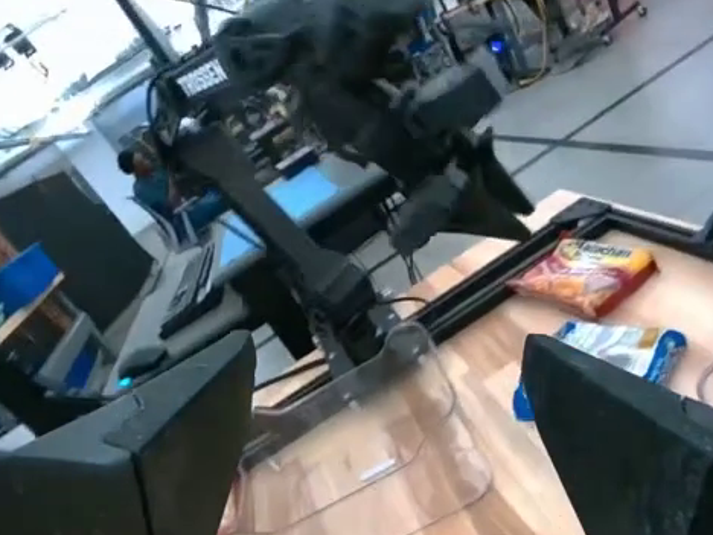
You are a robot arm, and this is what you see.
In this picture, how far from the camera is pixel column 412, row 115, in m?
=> 0.366
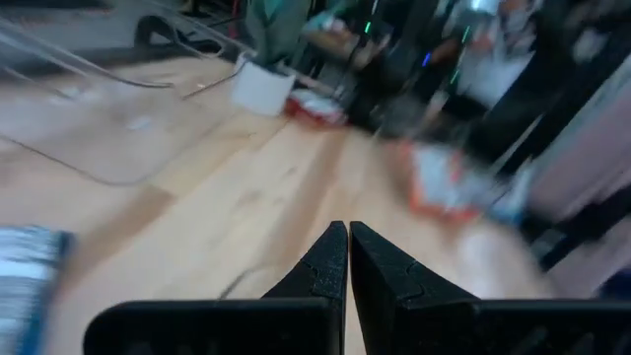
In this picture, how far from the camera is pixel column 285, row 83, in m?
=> 0.557
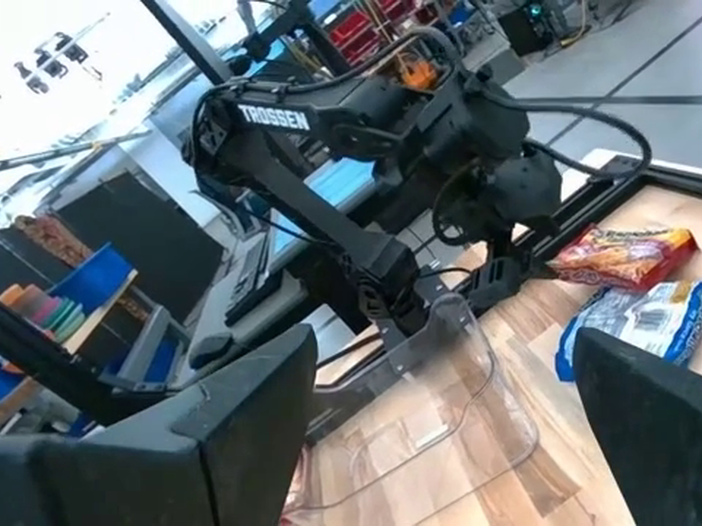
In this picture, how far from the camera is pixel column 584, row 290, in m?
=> 0.537
